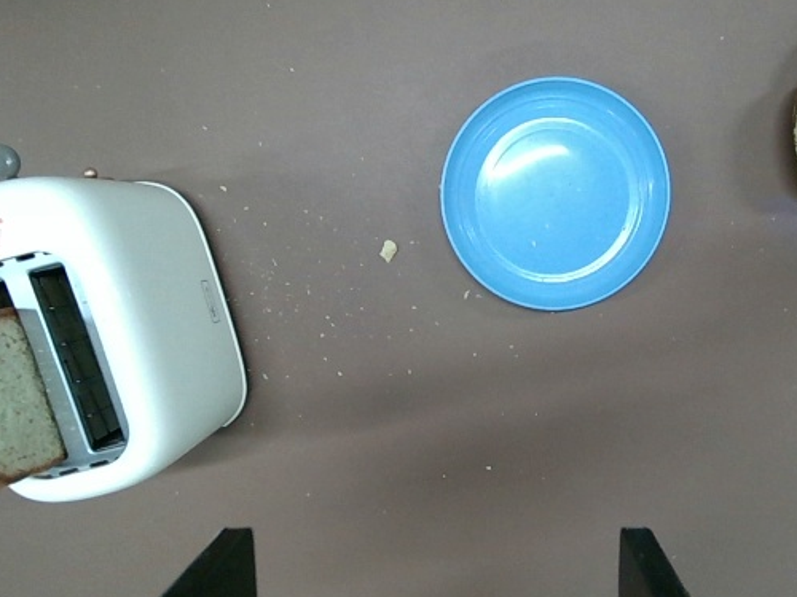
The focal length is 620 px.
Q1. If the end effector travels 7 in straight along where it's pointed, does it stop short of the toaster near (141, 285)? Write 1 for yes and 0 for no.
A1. 1

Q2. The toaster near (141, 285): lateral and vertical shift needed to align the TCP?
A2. Left by 8.8 in, then up by 2.1 in

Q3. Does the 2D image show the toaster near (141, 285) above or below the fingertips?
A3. Above

